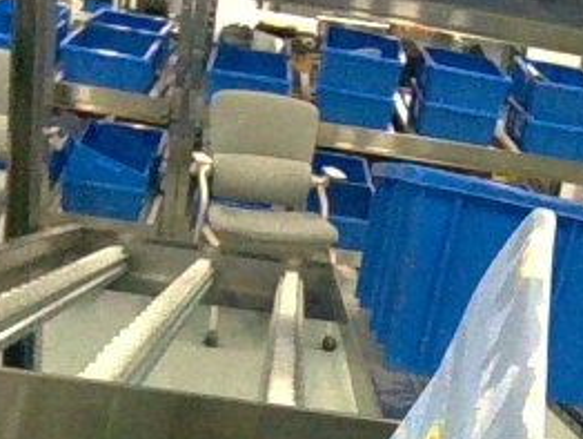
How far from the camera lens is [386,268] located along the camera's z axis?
0.832 metres

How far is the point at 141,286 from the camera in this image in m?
1.494

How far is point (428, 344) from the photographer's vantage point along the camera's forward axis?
30.21 inches

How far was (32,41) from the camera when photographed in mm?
1319

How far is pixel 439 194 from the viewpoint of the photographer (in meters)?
0.755

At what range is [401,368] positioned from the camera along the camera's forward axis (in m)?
0.775

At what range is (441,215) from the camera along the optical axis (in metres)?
0.758

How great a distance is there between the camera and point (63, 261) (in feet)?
4.409
